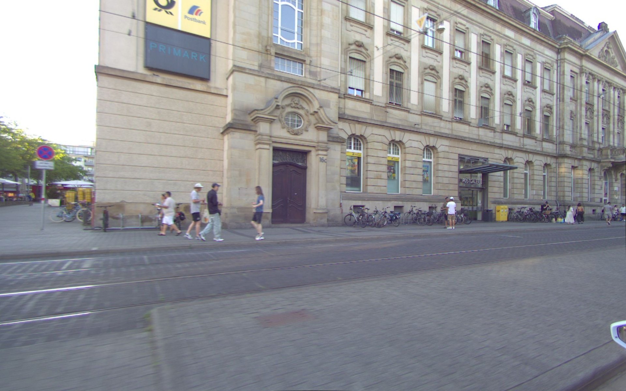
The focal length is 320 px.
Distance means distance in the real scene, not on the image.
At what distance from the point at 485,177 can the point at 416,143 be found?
8.58m

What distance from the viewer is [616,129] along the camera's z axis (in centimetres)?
3986

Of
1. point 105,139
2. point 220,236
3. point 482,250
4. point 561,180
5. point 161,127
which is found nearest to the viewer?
point 482,250

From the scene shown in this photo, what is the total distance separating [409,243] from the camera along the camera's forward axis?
35.3 feet

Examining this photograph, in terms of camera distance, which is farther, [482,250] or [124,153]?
[124,153]

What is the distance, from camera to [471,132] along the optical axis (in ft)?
86.2

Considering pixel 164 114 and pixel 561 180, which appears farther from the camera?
pixel 561 180

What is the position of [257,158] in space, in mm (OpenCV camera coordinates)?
(-2899, -1883, 15929)

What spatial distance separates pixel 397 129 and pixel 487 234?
974cm

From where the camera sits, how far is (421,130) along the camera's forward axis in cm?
2295

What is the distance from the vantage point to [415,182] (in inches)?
902

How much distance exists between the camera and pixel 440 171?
79.5 feet

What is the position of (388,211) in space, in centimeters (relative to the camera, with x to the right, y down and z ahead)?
(432, 77, 1899)

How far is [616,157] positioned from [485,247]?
3795 cm

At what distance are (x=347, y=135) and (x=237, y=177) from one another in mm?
8217

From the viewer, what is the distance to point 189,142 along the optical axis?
16.0m

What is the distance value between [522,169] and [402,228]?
72.3 ft

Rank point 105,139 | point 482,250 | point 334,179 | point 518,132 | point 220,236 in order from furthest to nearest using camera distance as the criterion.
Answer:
point 518,132 > point 334,179 > point 105,139 > point 220,236 > point 482,250

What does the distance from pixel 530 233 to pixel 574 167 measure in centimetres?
2547

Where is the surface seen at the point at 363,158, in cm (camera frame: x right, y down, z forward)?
(309, -245, 2084)

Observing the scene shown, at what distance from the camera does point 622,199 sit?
1567 inches

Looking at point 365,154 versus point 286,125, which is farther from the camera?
point 365,154

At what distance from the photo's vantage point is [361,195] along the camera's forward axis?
2028 centimetres
